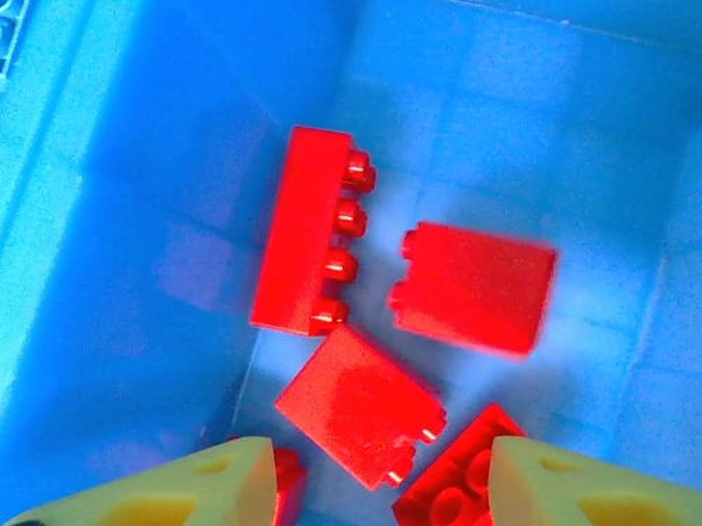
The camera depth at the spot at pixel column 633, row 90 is 187 mm.
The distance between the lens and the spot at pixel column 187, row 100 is 120 mm.
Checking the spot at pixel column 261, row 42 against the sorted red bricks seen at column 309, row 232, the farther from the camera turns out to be the sorted red bricks seen at column 309, row 232.
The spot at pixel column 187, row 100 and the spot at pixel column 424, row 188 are 99 mm apart.
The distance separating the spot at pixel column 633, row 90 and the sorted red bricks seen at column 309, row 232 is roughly 124 mm.
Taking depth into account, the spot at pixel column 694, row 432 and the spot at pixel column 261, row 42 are 145 mm apart.
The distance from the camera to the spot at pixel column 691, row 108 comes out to 183 mm.
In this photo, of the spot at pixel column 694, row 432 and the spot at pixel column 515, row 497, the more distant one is the spot at pixel column 694, row 432.
